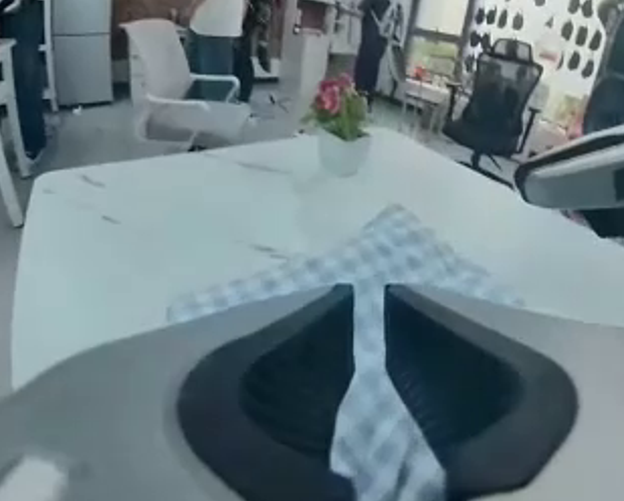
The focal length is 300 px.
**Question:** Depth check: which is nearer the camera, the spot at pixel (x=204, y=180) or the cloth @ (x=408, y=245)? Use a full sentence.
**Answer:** Checking the spot at pixel (x=204, y=180) against the cloth @ (x=408, y=245), the one with less depth is the cloth @ (x=408, y=245).

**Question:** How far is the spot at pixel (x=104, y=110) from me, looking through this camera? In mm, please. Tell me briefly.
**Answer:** The spot at pixel (x=104, y=110) sits 2459mm from the camera.

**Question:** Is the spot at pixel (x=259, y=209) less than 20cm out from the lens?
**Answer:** Nope

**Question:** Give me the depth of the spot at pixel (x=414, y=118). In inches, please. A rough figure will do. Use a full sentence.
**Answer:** From the viewpoint of this photo, the spot at pixel (x=414, y=118) is 127in away.

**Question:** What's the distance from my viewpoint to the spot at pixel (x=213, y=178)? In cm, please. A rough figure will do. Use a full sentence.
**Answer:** The z-distance from the camera to the spot at pixel (x=213, y=178) is 44cm.

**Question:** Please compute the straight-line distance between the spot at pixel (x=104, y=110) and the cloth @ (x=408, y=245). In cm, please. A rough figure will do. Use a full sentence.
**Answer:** distance from the spot at pixel (x=104, y=110) to the cloth @ (x=408, y=245) is roughly 322cm

